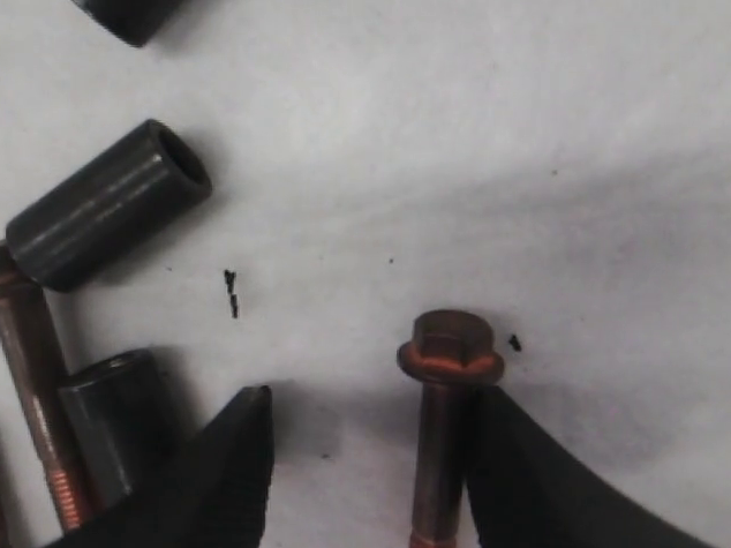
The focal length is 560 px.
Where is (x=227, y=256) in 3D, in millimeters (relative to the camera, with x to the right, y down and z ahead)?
(-29, -4, 118)

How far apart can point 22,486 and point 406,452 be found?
0.279 feet

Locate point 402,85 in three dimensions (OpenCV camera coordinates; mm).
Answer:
(7, -37, 111)

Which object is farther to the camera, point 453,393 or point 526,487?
point 453,393

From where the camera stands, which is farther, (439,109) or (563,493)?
(439,109)

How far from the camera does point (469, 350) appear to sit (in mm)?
108

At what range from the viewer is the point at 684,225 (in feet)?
0.372

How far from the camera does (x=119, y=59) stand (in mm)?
113

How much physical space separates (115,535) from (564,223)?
93mm

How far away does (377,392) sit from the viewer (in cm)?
12.2

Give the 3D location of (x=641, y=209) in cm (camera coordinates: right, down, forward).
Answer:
(5.5, -1.3, 11.3)

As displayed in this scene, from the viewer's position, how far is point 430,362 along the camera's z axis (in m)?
0.107

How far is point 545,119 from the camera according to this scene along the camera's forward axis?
111 millimetres

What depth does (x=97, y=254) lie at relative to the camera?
10.7 centimetres

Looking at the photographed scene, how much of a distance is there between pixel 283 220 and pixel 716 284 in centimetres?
8.9

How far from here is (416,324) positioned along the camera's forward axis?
114 mm

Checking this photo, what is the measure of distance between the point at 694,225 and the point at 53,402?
0.432 ft

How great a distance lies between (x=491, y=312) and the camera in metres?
0.118

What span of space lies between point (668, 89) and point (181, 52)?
9.6cm

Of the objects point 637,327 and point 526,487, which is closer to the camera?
point 526,487
